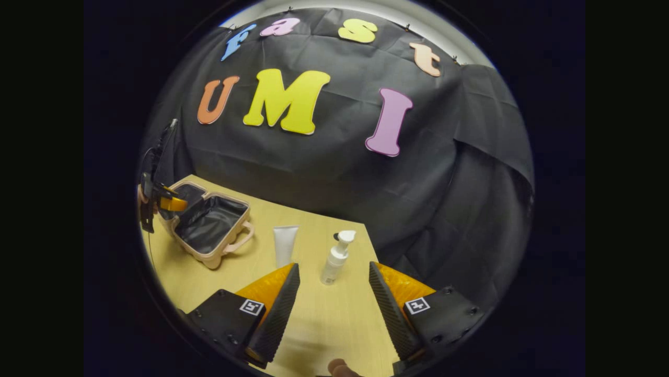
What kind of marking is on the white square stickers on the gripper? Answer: Black-and-white marker pattern
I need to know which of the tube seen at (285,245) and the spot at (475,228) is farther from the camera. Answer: the spot at (475,228)
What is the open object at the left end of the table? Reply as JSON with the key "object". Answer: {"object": "suitcase"}
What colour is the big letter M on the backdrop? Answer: The letter M is yellow.
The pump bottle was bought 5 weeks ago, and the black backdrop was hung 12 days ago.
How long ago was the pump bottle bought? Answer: 5 weeks ago
